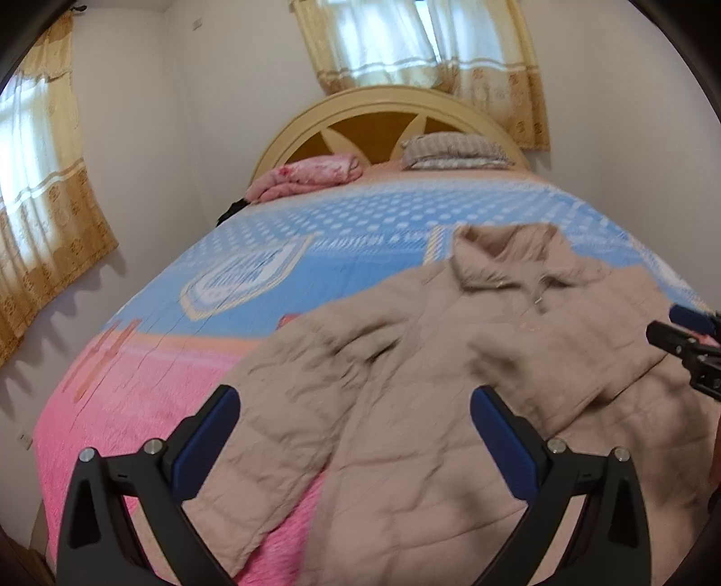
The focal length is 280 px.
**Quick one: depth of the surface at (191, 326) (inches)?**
16.9 inches

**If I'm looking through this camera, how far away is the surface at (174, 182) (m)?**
1.615 meters

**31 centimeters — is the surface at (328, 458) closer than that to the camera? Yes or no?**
Yes

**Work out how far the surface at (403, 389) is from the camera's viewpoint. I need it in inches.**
9.7 inches

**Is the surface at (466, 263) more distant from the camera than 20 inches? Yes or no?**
No

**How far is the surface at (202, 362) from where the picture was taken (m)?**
0.347 meters

